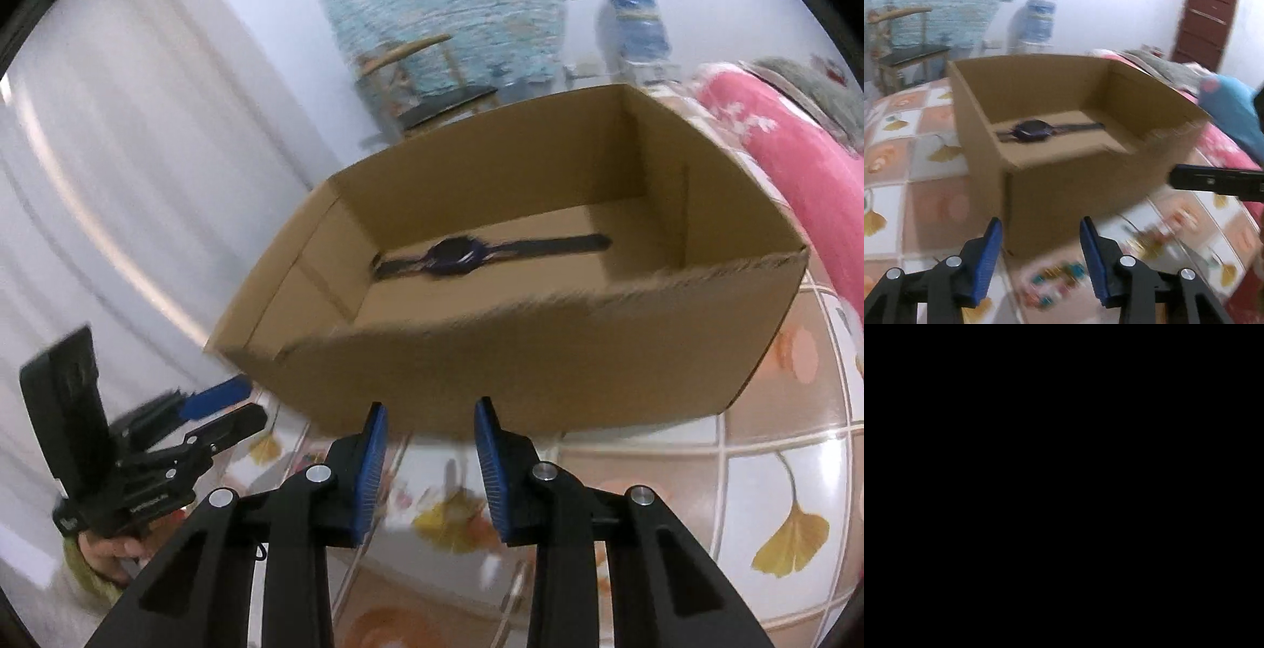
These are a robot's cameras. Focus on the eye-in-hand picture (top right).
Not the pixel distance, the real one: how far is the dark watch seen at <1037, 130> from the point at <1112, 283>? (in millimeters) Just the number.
251

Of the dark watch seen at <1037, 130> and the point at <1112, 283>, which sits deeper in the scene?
dark watch seen at <1037, 130>

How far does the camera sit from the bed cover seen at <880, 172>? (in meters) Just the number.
0.194

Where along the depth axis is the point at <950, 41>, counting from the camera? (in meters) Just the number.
1.329

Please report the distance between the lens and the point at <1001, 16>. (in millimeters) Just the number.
1412

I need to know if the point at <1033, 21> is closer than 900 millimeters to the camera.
no

